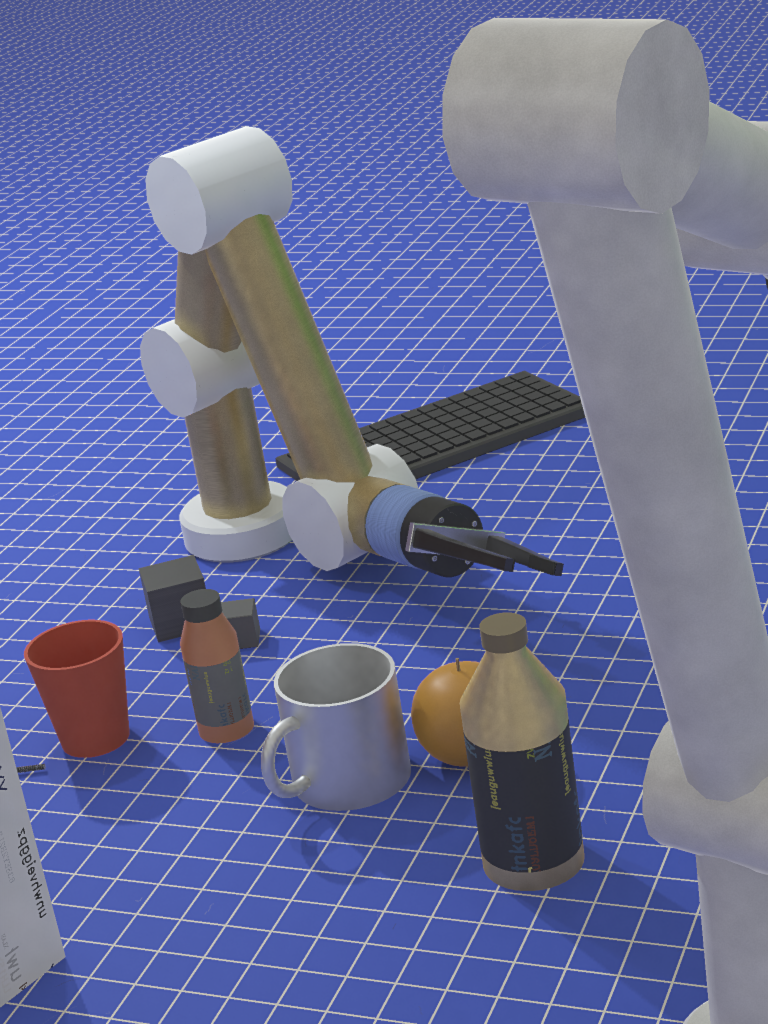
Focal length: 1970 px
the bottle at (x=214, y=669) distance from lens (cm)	150
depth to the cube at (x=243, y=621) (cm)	165
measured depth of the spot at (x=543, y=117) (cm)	76
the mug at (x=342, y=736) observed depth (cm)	139
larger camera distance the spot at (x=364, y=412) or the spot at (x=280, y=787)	spot at (x=364, y=412)
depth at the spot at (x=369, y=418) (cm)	207
